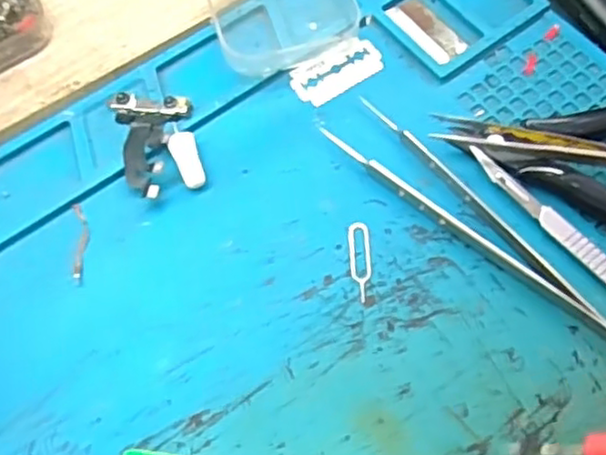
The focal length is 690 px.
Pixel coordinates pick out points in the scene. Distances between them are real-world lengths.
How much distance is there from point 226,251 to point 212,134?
0.173 feet

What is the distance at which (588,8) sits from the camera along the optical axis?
0.31 m

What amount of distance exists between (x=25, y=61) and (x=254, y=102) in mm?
111

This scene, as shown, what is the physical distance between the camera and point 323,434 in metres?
0.24

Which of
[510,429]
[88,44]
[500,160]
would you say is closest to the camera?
[510,429]

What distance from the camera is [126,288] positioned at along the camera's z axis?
269 millimetres

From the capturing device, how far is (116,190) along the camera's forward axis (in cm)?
28.4

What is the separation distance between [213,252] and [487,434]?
0.12 meters

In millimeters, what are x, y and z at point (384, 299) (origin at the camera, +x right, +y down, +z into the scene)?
(31, 28, 264)

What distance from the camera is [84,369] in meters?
0.26

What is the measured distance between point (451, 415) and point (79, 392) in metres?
0.13

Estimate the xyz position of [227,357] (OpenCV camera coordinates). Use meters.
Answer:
(-0.028, 0.048, 0.257)

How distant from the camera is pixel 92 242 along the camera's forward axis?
276 mm

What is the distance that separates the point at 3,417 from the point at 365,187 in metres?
0.16

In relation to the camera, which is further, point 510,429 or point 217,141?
point 217,141

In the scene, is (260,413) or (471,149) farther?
(471,149)

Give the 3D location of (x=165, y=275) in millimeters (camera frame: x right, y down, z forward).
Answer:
(-54, 19, 272)

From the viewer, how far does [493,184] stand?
11.00 inches

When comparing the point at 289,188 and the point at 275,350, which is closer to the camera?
the point at 275,350

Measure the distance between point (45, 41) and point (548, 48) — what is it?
0.23 meters

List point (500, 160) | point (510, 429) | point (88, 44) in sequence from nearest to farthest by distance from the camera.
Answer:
point (510, 429), point (500, 160), point (88, 44)

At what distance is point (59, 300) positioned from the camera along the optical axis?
266 millimetres

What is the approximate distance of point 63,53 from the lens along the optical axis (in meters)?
0.32
